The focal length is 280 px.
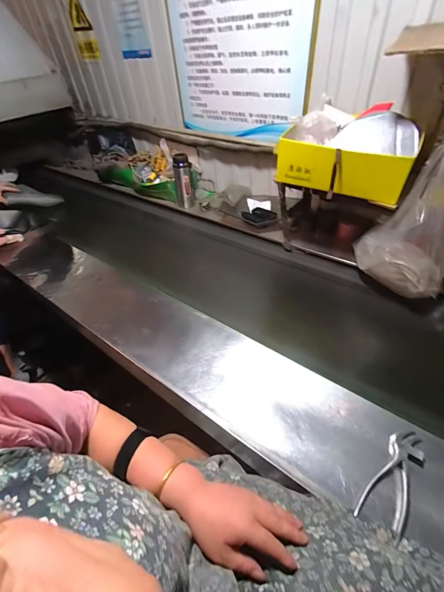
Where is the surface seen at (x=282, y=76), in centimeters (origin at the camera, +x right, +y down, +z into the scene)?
(20.8, -75.5, 95.4)

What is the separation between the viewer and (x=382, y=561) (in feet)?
1.140

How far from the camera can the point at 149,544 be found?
25.4cm

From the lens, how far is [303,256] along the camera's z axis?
40.43 inches

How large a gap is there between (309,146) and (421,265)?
0.429 metres

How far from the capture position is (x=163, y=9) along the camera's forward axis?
1106 millimetres

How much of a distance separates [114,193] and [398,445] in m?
1.620

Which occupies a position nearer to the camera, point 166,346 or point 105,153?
point 166,346

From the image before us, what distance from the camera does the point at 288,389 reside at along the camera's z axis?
62.8 cm

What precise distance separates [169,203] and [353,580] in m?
1.372

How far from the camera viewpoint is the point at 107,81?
151.4 cm

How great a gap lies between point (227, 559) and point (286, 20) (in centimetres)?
129.7

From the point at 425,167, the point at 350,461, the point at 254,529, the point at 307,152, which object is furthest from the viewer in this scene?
the point at 307,152

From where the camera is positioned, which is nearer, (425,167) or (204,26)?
(425,167)

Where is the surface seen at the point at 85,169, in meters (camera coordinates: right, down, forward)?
(-0.861, -0.799, 1.749)

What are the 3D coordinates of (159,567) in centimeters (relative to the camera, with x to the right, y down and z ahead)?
(-5.6, 24.2, 24.7)

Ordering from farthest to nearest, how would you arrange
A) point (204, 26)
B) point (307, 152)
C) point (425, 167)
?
1. point (204, 26)
2. point (307, 152)
3. point (425, 167)

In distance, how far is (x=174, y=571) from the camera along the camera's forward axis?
26.8 centimetres

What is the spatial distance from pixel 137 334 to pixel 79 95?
1577 millimetres

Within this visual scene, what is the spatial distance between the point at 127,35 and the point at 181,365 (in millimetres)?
1499

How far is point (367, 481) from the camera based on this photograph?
48.6 cm

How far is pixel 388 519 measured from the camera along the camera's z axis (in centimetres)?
45.5

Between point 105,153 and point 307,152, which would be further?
point 105,153
